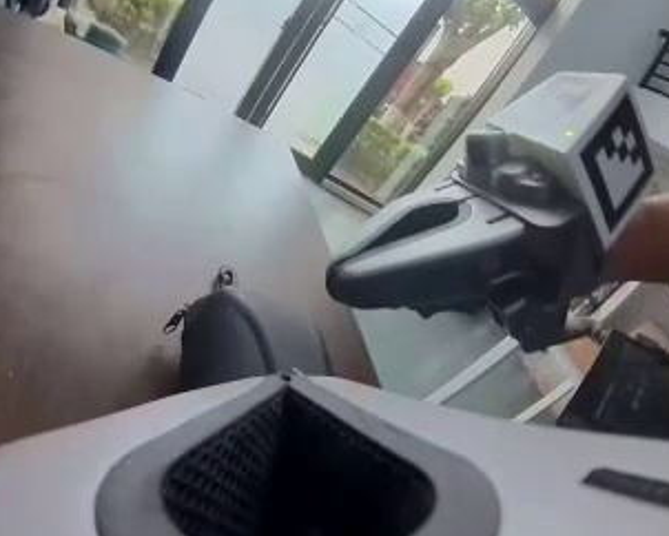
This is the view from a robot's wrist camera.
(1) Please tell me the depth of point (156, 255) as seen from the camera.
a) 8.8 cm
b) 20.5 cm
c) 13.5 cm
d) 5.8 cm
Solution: b) 20.5 cm
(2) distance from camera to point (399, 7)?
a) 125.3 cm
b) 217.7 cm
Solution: b) 217.7 cm
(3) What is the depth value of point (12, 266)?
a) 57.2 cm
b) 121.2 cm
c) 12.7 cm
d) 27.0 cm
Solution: c) 12.7 cm
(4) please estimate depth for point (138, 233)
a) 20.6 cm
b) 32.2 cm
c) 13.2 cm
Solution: a) 20.6 cm
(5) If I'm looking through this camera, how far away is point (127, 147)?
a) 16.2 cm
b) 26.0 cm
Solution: b) 26.0 cm
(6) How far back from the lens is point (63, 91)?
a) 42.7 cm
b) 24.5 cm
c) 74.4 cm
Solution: b) 24.5 cm
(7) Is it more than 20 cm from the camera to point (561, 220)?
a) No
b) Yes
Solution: a) No
